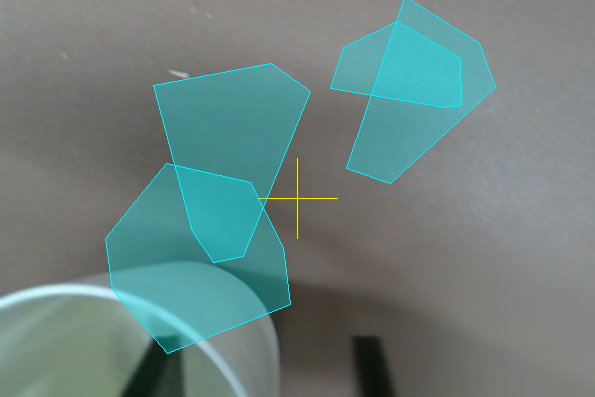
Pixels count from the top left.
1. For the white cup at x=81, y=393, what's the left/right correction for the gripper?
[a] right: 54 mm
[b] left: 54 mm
b
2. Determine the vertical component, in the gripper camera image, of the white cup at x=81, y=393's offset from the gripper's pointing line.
Down: 14 mm
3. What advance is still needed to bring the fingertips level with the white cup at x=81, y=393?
11 mm
